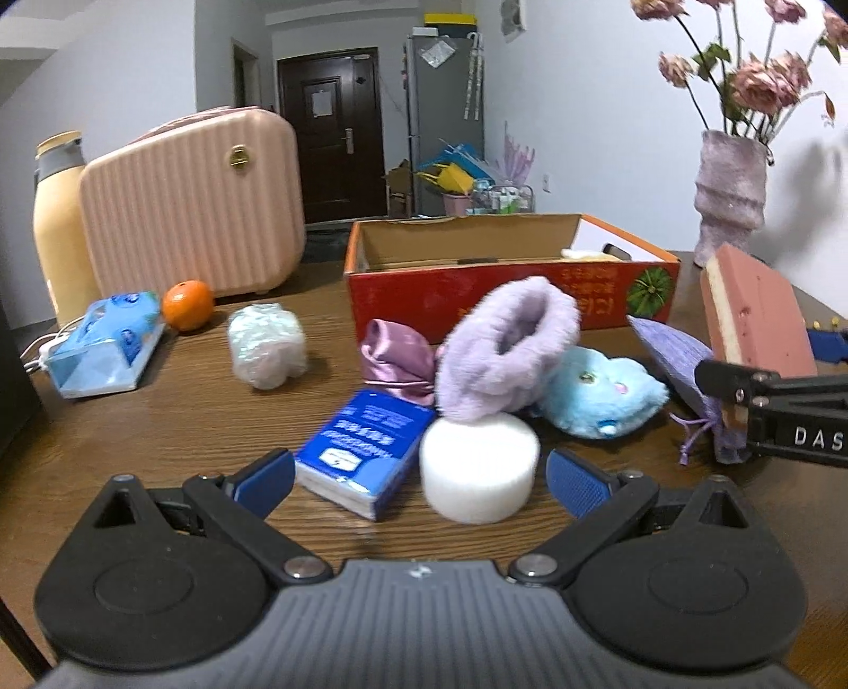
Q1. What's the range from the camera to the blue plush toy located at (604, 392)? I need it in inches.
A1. I'd say 8.6 in.

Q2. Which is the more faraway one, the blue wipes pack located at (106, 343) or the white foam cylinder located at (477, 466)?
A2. The blue wipes pack, it's more distant.

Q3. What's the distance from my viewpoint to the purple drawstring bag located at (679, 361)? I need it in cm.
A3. 23.3 cm from the camera.

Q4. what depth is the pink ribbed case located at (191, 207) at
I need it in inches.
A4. 15.5 in from the camera.

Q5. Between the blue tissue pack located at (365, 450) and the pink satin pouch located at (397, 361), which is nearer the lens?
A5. The blue tissue pack is nearer the lens.

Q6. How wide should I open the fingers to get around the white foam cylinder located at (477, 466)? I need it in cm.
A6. 5.8 cm or so.

